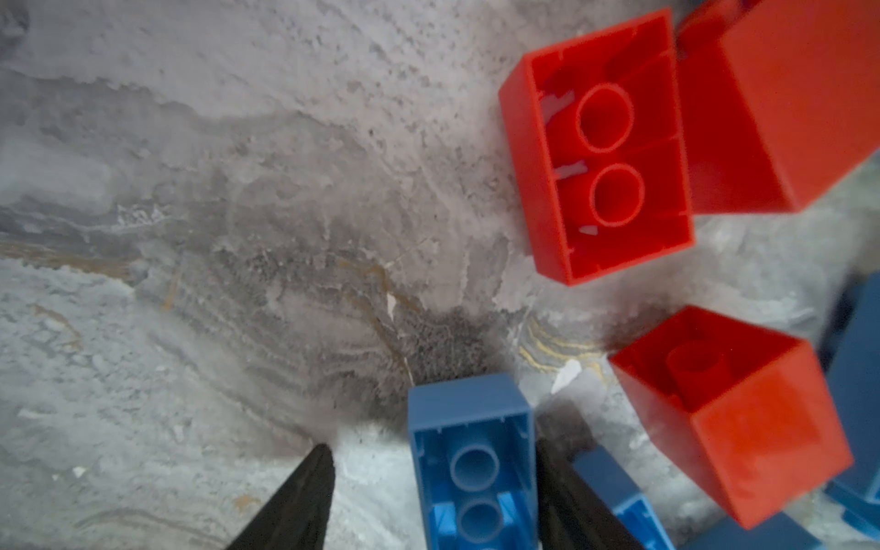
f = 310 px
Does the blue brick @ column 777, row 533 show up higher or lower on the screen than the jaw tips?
lower
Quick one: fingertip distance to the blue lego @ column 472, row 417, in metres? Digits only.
0.028
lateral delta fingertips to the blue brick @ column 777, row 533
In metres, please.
right 0.124
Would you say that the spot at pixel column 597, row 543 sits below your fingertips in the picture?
yes
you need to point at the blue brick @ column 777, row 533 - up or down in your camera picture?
down
